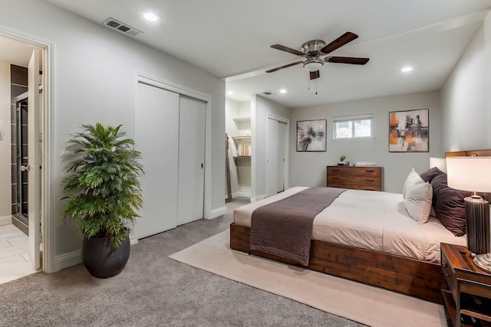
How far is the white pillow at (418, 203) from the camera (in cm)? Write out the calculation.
Edge pixels: (422, 182), (420, 224)
Real span ~ 38.0 cm
Span in pixels = sqrt((422 - 420)**2 + (224 - 182)**2) = 42 px
Focal length ~ 230 px
Distance = focal length * real span / span in pixels = 230 * 38.0 / 42 = 208.1 cm
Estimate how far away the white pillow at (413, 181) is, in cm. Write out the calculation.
Edge pixels: (403, 197), (424, 180)
Real span ~ 31.5 cm
Span in pixels = sqrt((424 - 403)**2 + (197 - 180)**2) = 27 px
Distance = focal length * real span / span in pixels = 230 * 31.5 / 27 = 268.3 cm
